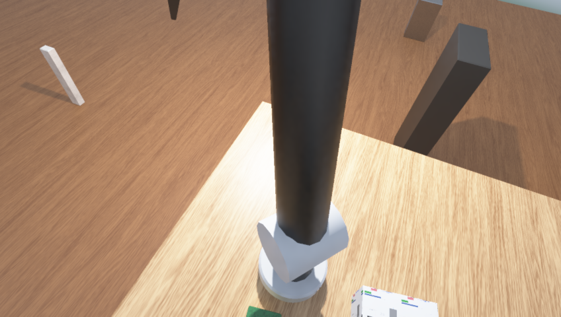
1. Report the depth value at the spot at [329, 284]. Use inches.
The spot at [329, 284] sits about 21.8 inches away.
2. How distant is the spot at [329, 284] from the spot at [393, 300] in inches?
Approximately 4.7 inches.
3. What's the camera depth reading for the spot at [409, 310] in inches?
The depth is 18.5 inches.
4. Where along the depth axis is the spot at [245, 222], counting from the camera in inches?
The depth is 24.3 inches.
